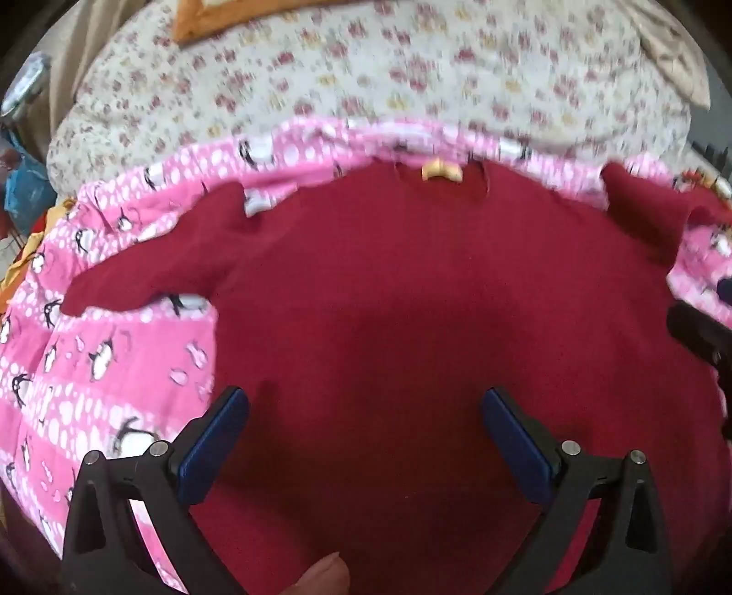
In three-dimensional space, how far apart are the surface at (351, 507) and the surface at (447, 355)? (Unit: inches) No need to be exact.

~3 in

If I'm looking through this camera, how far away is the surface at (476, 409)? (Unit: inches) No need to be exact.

~5 in

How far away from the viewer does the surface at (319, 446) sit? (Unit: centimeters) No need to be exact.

~11 cm

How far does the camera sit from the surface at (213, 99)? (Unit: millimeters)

~294 mm

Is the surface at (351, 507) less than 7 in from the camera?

yes

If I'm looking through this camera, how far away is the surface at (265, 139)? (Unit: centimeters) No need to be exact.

~28 cm

